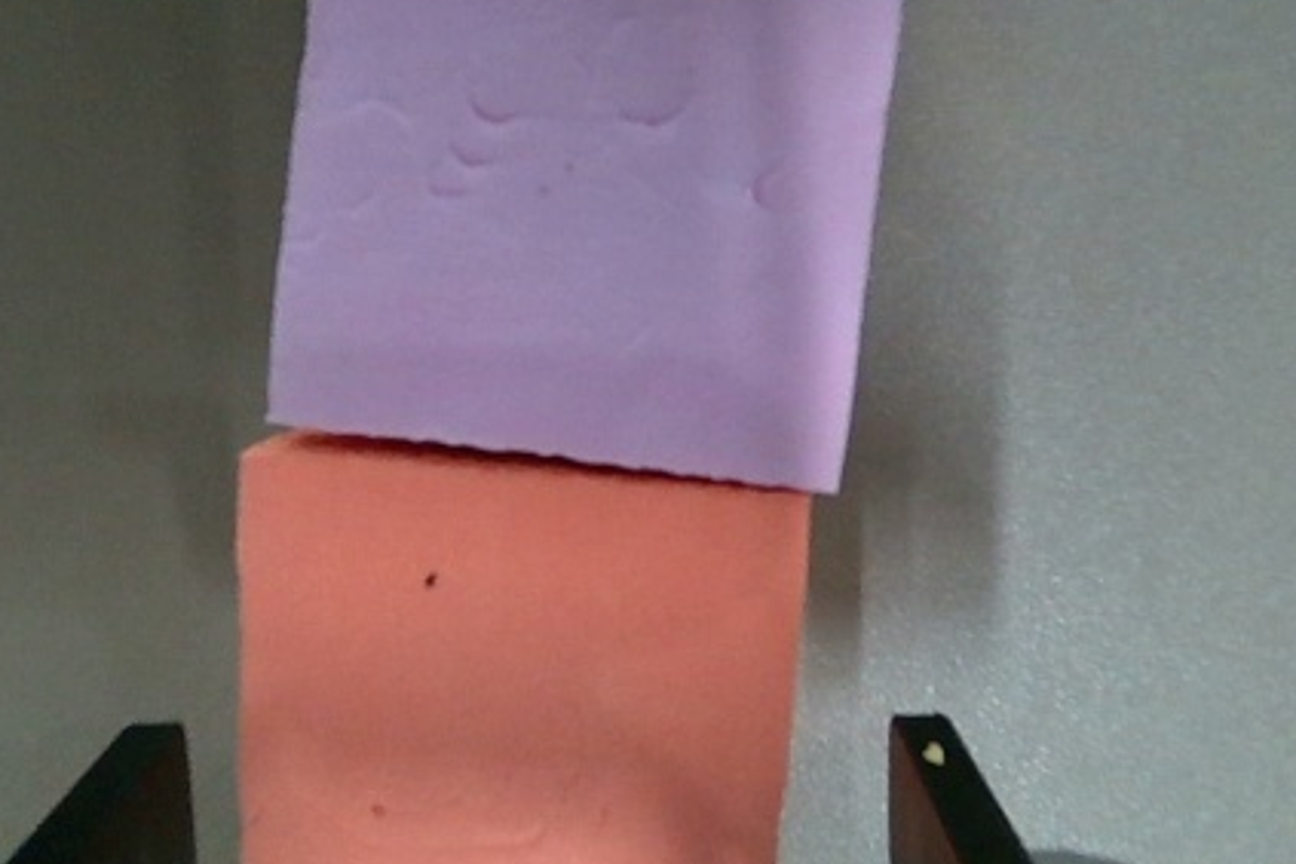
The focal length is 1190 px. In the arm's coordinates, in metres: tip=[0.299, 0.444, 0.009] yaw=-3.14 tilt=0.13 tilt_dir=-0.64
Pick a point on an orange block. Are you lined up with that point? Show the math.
Orange block: at (516, 742)
Going straight down, the gripper lands at: (541, 733)
Error right in the picture ≈ 0.005 m (measured in the arm's xy plane; from this camera angle, the point appears left of the landing spot)
Error up in the picture ≈ 0.017 m
Picture right, in the arm's axes = (cos(yaw), sin(yaw)) = (cos(-3.14), sin(-3.14)) = (-1.000, -0.002)
Picture up, in the arm's axes = (-sin(yaw), cos(yaw)) = (0.002, -1.000)
Move = error right × picture right + error up × picture up = 0.005 × (-1.000, -0.002) + 0.017 × (0.002, -1.000) = (-0.005, -0.017) m
Goal = tip + move = (0.299, 0.444) + (-0.005, -0.017) = (0.294, 0.427) m
Distance to move = √((-0.005)² + (-0.017)²) = 0.018 m
Lined up (within 0.02 m)? 0.018 < 0.02, so yes
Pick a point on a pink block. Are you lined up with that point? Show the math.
Pink block: at (589, 191)
Going straight down, the gripper lands at: (541, 733)
Error right in the picture ≈ 0.013 m
Error up in the picture ≈ 0.073 m
Picture right, in the arm's axes = (cos(yaw), sin(yaw)) = (cos(-3.14), sin(-3.14)) = (-1.000, -0.002)
Picture up, in the arm's axes = (-sin(yaw), cos(yaw)) = (0.002, -1.000)
Move = error right × picture right + error up × picture up = 0.013 × (-1.000, -0.002) + 0.073 × (0.002, -1.000) = (-0.013, -0.073) m
Goal = tip + move = (0.299, 0.444) + (-0.013, -0.073) = (0.286, 0.371) m
Distance to move = √((-0.013)² + (-0.073)²) = 0.074 m
Lined up (within 0.02 m)? 0.074 ≥ 0.02, so no
